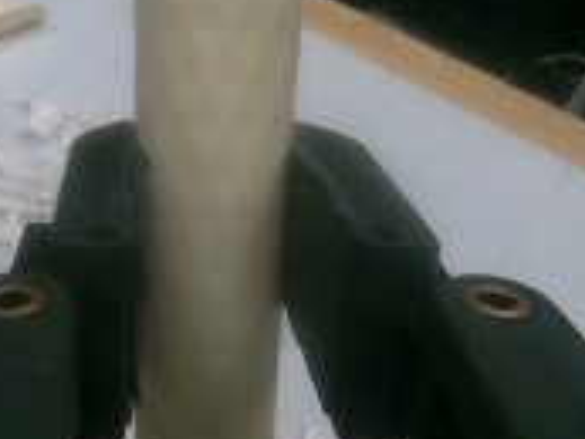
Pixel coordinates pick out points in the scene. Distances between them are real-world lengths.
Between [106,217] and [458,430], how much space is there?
0.133ft

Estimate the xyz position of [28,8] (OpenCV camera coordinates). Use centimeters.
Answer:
(-15.9, -12.8, 42.0)

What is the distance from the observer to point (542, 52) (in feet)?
6.029

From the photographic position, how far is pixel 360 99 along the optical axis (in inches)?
18.45

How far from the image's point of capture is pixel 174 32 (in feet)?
0.283

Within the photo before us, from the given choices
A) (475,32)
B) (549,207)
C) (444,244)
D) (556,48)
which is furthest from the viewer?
(475,32)

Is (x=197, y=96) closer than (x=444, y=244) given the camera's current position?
Yes

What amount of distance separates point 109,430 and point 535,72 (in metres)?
1.906

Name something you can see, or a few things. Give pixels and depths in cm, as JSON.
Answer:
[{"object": "brush", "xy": [221, 65], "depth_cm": 8.7}]

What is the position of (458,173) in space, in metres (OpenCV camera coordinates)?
(0.090, -0.026, 0.435)

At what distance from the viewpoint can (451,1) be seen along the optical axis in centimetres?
197.4

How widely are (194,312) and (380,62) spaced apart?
1.534 feet

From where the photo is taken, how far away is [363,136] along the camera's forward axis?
43.7cm

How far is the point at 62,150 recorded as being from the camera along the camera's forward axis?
359 millimetres

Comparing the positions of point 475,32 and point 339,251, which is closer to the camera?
point 339,251

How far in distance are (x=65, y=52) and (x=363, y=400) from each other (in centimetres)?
38.9

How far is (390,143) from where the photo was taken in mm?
441

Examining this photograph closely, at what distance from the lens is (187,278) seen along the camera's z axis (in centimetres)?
9.4
